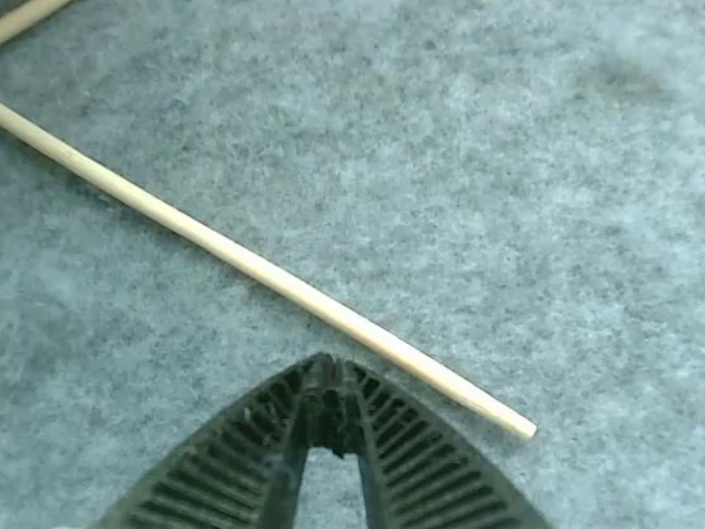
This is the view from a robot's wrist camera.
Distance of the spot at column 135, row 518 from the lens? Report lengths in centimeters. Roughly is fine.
8
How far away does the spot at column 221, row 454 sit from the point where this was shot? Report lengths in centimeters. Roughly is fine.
9
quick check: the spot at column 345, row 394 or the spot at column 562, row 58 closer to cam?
spot at column 345, row 394
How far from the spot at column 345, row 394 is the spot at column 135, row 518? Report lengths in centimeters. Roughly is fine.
4
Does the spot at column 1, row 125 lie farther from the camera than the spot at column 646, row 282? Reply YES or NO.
YES
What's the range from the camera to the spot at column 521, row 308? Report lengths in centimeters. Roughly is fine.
15
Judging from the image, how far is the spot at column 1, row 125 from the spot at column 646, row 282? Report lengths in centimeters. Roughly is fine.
19
